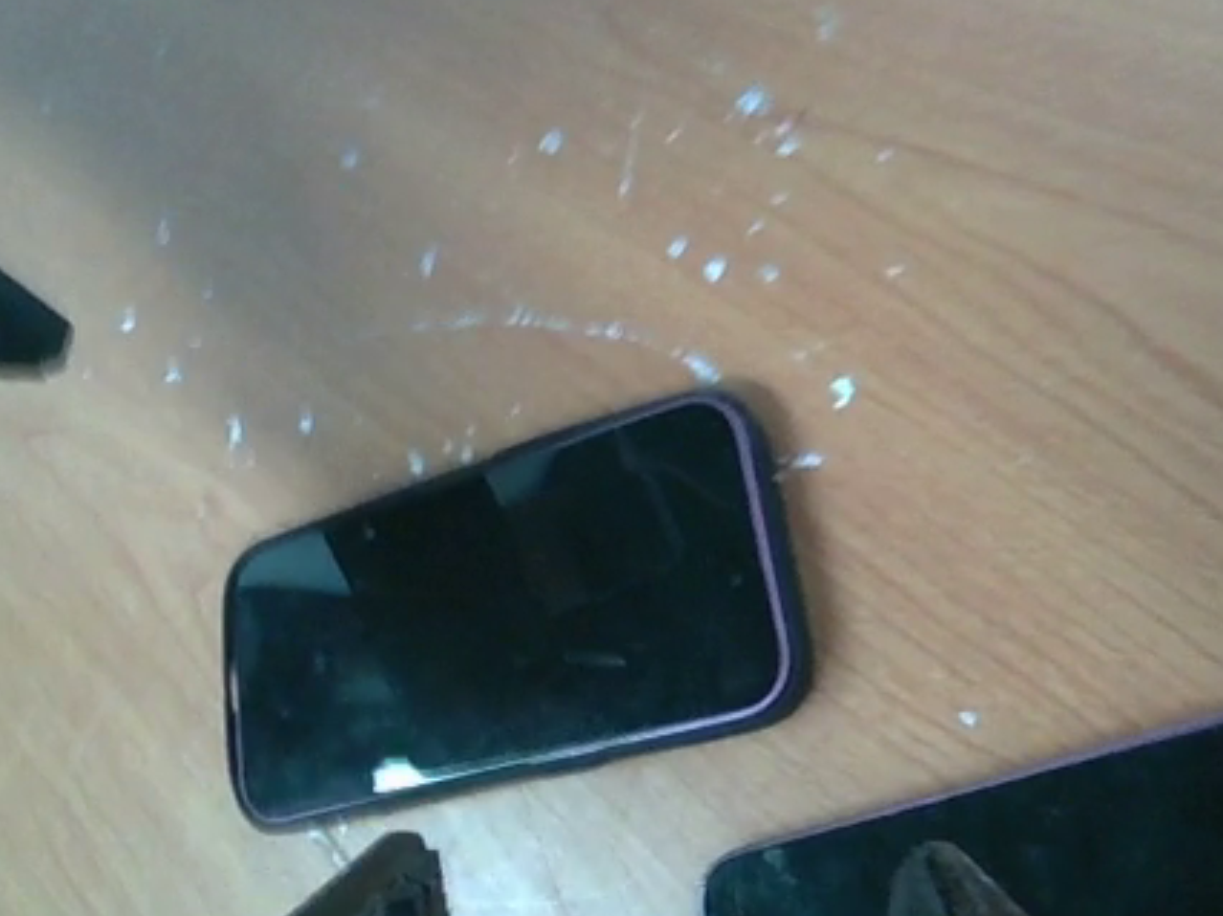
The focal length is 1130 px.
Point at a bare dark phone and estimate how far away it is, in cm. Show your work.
Location: (581, 598)
Edges: (471, 469), (533, 770)
Apparent span = sqrt((533 - 471)^2 + (770 - 469)^2) = 307 px
Real span: about 7.2 cm
Depth = focal length * real span / apparent span = 1130 * 7.2 / 307 = 26.5 cm
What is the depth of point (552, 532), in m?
0.258
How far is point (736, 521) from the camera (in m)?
0.239
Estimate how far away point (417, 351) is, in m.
0.299
